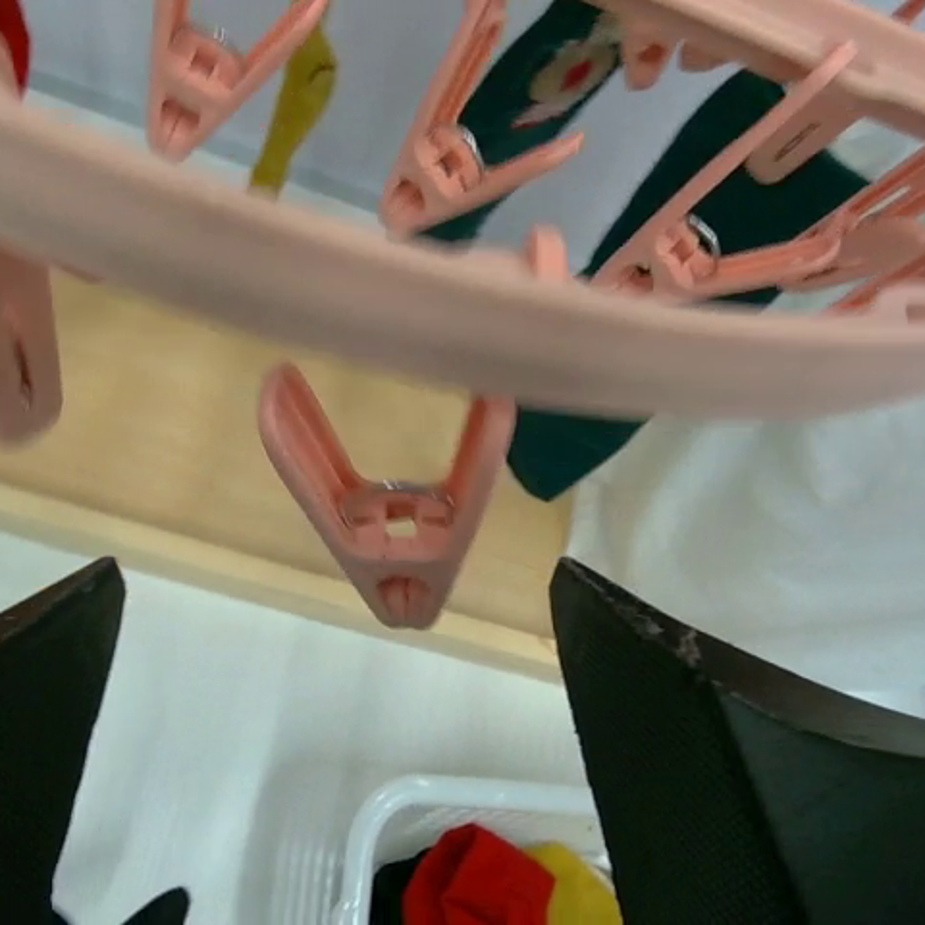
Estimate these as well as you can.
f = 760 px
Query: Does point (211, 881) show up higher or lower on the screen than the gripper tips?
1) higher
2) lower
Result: 2) lower
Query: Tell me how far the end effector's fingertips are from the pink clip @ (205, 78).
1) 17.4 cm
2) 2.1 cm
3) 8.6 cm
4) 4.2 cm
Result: 1) 17.4 cm
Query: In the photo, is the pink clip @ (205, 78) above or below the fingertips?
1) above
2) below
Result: 1) above
